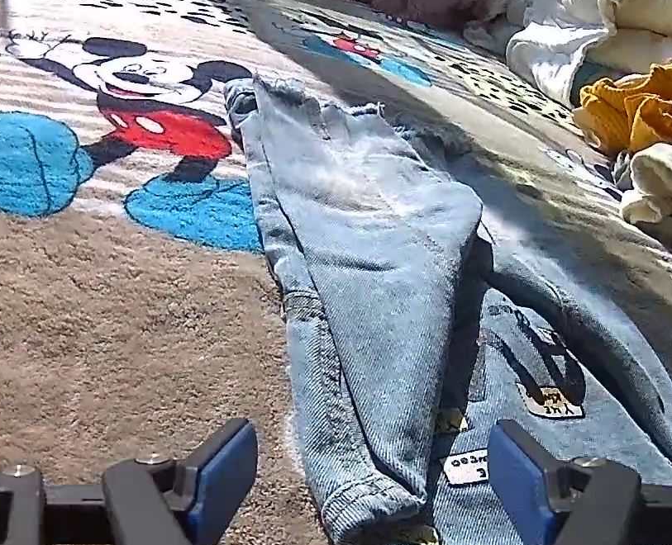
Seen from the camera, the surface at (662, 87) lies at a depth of 25.9 inches.
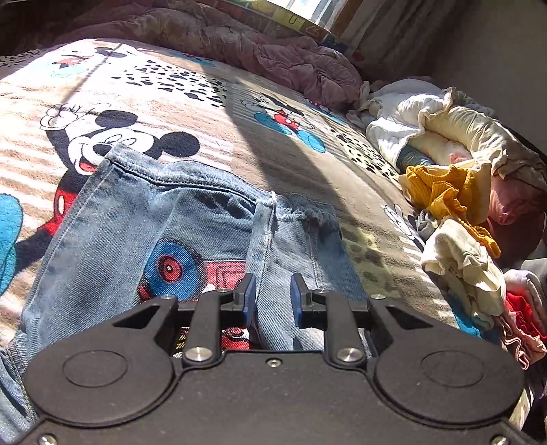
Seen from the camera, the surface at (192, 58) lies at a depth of 32.1 inches.
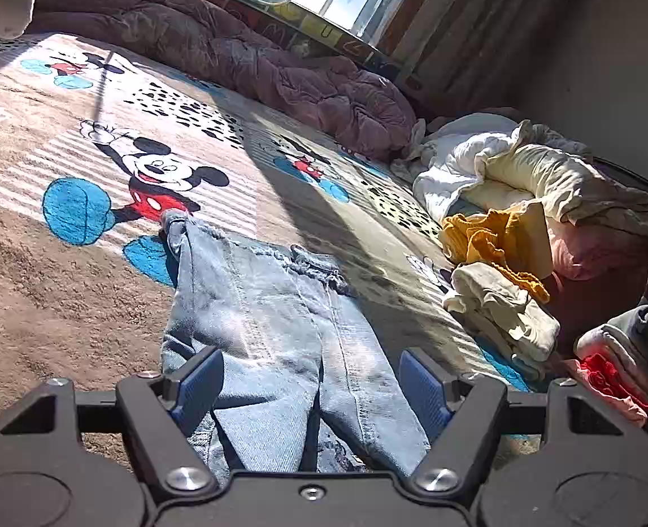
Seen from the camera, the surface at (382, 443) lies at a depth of 11.3 inches.
